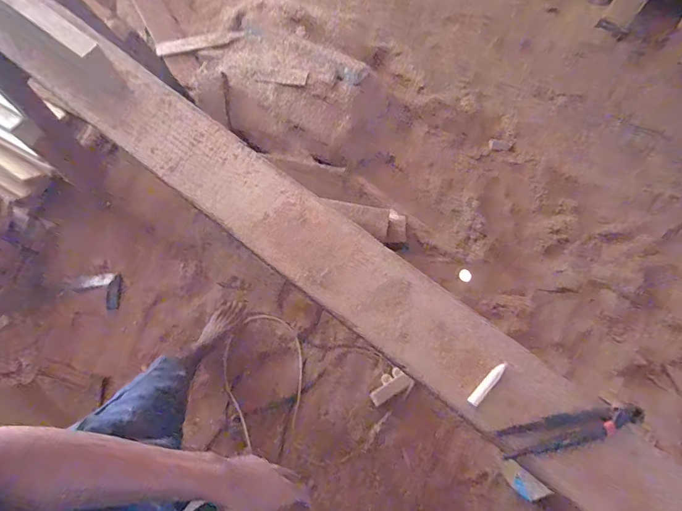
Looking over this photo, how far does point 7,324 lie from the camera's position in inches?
51.01

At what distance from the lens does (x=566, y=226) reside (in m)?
1.50

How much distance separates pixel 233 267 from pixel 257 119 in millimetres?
545

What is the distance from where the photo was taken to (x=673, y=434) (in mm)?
1337

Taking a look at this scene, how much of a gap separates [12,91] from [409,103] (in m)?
1.34

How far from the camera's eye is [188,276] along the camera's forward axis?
142.1 centimetres

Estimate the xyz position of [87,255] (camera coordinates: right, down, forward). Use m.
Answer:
(-0.905, -0.001, 1.404)

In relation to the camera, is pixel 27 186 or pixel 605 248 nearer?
pixel 27 186

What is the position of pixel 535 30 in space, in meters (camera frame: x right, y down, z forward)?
(0.948, -1.095, 1.914)

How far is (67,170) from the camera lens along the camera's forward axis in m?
1.26

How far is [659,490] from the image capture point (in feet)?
3.91

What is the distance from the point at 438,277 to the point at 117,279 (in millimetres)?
1145

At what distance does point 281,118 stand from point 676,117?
1705 mm

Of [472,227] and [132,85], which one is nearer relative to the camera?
[132,85]

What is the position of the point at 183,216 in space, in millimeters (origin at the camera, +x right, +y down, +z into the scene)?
(-588, -144, 1471)

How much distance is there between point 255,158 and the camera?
0.68 m

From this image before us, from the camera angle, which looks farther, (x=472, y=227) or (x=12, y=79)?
(x=472, y=227)

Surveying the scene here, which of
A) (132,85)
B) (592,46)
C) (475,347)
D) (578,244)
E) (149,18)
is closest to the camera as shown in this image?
(475,347)

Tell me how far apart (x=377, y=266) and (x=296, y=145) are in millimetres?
907

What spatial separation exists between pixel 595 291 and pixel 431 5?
156.4cm

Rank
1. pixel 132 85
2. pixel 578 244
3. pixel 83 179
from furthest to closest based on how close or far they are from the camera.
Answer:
1. pixel 578 244
2. pixel 83 179
3. pixel 132 85

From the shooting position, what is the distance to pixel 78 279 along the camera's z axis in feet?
4.53

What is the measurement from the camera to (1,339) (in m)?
1.27
